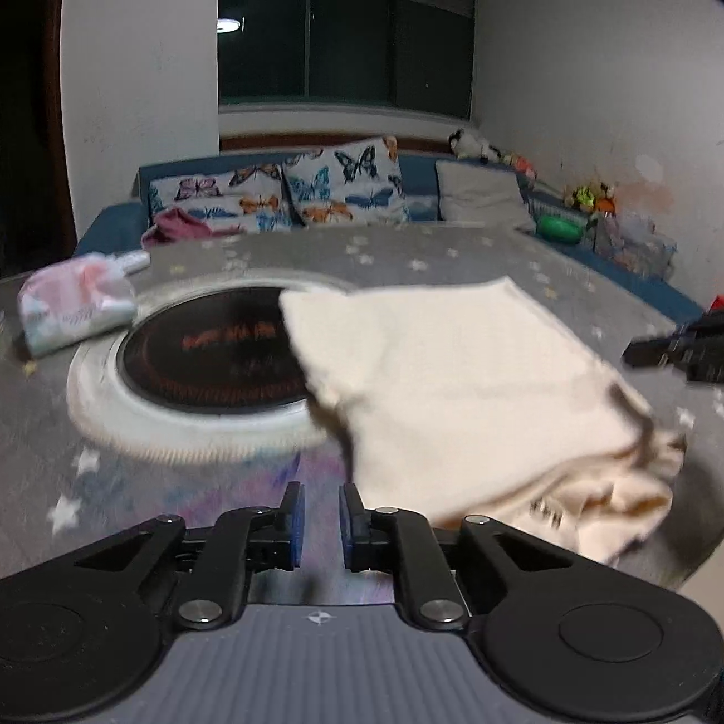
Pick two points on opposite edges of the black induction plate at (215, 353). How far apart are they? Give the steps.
Actual size ≈ 15.1 cm
Edges: (120, 375), (289, 341)
Size in pixels = √((289 − 120)² + (375 − 341)²) = 172 px
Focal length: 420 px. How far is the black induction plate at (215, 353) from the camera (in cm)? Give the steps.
Depth = focal length × actual size ÷ size in pixels = 420 × 15.1 ÷ 172 = 36.9 cm
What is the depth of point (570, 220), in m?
1.91
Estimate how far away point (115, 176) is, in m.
1.61
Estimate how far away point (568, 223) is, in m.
1.86
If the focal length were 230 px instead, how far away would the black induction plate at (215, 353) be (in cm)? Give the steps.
Depth = focal length × actual size ÷ size in pixels = 230 × 15.1 ÷ 172 = 20.2 cm
